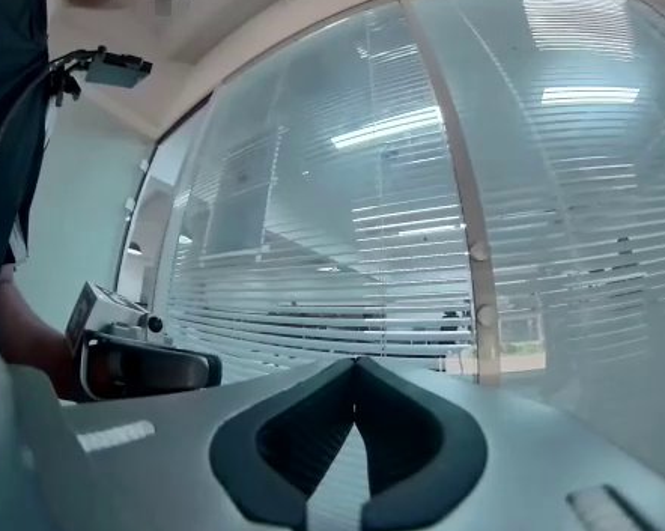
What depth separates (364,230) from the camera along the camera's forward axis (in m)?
0.507

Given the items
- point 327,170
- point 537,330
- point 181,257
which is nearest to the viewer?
point 537,330

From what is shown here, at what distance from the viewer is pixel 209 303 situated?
2.356 ft

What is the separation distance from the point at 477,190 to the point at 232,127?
3.641 ft

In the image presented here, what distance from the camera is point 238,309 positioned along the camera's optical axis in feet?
2.120

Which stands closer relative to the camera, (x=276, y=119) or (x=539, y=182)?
(x=539, y=182)

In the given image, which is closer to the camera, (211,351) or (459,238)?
(459,238)

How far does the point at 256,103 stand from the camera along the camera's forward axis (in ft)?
3.040

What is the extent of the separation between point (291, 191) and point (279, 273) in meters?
0.242

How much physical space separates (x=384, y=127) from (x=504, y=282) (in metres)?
0.493

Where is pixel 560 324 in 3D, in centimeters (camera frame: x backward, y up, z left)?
(-27.7, -11.2, -39.2)

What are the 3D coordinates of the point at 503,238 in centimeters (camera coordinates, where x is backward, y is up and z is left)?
(-35.2, 4.7, -31.8)

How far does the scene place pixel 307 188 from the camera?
0.620 meters

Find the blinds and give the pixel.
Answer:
(604, 218)

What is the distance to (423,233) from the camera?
0.440 metres

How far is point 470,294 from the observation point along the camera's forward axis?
1.196 ft

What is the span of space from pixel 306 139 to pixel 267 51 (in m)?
1.120

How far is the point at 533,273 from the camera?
0.316 m
